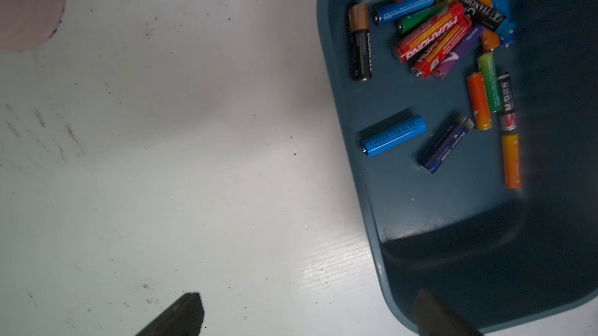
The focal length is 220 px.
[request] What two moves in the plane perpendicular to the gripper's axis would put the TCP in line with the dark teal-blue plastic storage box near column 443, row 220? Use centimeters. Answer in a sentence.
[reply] The alignment correction needed for the dark teal-blue plastic storage box near column 443, row 220 in gripper coordinates is 12.1 centimeters right and 3.8 centimeters down.
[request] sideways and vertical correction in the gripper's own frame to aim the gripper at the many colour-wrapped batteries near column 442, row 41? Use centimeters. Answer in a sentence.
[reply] The sideways and vertical offset from the gripper's axis to the many colour-wrapped batteries near column 442, row 41 is 9.6 centimeters right and 9.7 centimeters up.
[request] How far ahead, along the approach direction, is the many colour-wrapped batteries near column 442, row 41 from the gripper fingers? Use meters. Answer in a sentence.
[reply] The approach depth from the fingertips to the many colour-wrapped batteries near column 442, row 41 is about 0.126 meters.
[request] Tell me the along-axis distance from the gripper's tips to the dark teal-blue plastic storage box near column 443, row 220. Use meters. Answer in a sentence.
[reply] Only counting the approach direction, the dark teal-blue plastic storage box near column 443, row 220 is forward of the fingertip plane by 0.102 meters.
